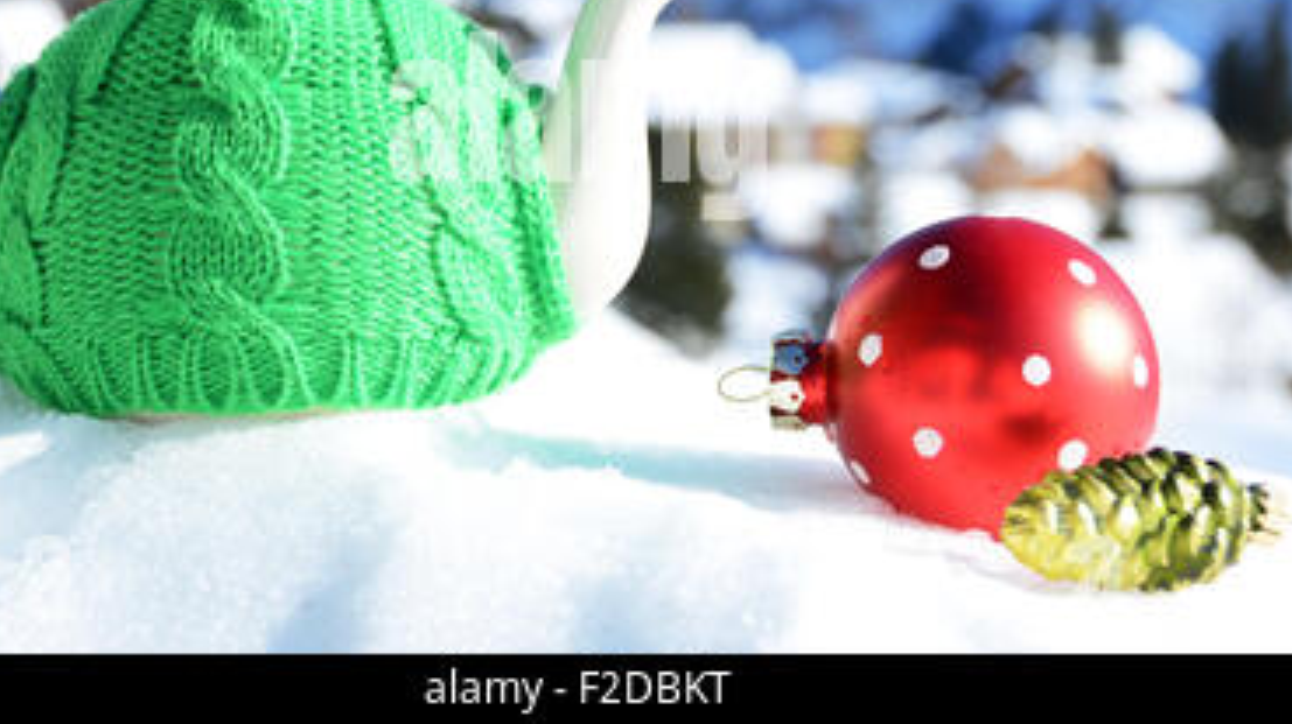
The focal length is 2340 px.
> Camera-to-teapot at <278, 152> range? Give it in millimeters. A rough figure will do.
574 mm
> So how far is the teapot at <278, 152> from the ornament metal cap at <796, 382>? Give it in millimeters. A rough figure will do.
148 mm
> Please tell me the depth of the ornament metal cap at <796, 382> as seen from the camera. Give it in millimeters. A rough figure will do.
609 mm
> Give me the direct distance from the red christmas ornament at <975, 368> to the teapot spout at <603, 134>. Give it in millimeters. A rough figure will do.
117 mm
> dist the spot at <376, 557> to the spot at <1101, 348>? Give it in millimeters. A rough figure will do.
186 mm
